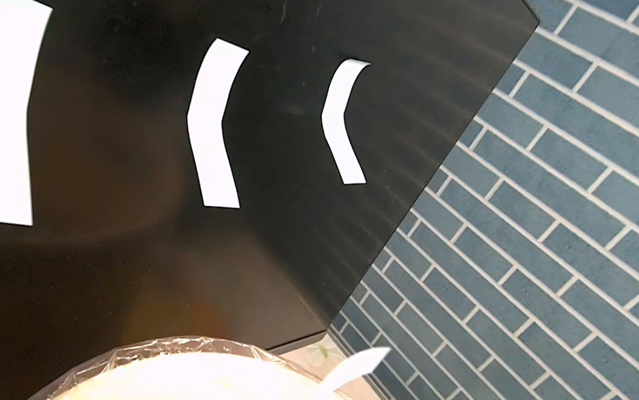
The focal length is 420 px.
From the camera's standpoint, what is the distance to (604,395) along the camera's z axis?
0.577 meters

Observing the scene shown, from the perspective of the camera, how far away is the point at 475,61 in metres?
0.339

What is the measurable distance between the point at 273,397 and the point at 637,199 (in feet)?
1.731

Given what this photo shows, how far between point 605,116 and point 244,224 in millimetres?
505

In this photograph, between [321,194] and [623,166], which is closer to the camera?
[321,194]

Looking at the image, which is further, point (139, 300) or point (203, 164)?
point (139, 300)

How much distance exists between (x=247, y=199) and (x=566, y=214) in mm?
500

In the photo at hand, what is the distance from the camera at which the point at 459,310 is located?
683 mm

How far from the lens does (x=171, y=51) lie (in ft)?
0.567

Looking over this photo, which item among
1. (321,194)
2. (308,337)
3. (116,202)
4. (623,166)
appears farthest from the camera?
(623,166)

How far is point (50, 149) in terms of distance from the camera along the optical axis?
0.161m

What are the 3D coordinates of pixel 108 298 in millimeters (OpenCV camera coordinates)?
(-122, 53, 226)

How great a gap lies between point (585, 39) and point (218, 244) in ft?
1.766

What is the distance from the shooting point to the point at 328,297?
43.5cm

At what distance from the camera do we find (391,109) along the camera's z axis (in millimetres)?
302

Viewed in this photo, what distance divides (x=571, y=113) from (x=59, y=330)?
0.614 m

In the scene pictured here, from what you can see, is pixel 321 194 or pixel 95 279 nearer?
pixel 95 279

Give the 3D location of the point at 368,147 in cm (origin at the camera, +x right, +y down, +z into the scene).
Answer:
(3.3, -3.3, 31.2)

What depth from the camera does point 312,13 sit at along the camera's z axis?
210 mm

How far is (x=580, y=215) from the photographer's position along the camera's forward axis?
583 millimetres

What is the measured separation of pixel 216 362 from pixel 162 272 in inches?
2.45

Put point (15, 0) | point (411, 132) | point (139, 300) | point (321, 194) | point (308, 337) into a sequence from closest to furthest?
point (15, 0) → point (139, 300) → point (321, 194) → point (411, 132) → point (308, 337)

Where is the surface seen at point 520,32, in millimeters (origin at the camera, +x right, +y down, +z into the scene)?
(153, -119, 356)
